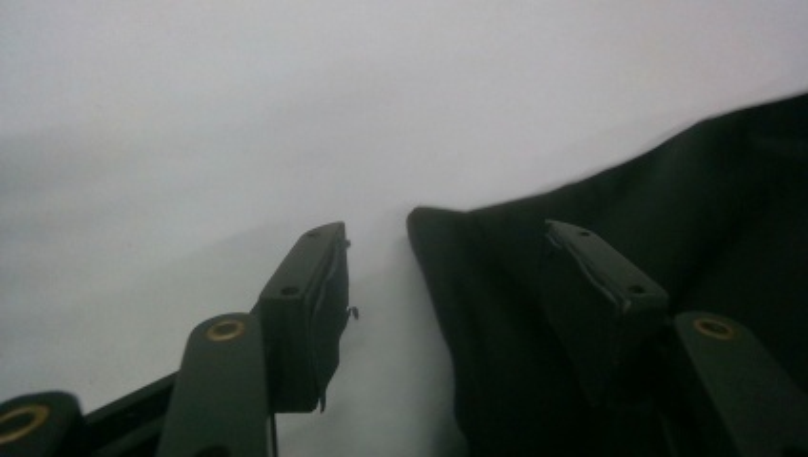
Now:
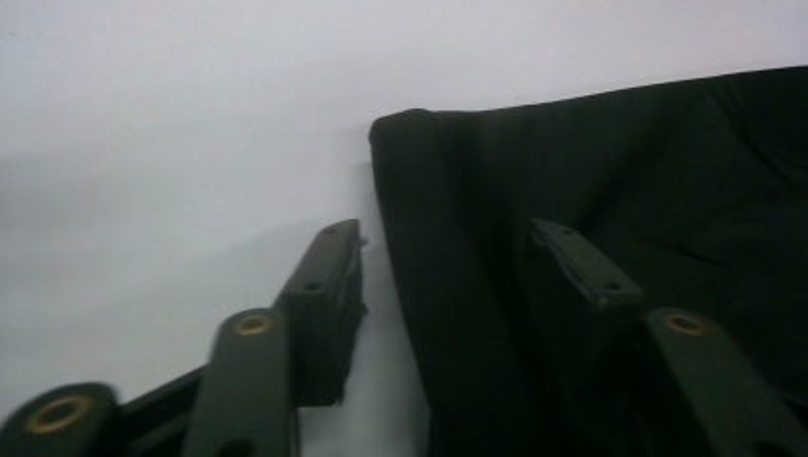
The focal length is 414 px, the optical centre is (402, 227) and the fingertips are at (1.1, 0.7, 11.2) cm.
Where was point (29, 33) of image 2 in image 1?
[9, 32]
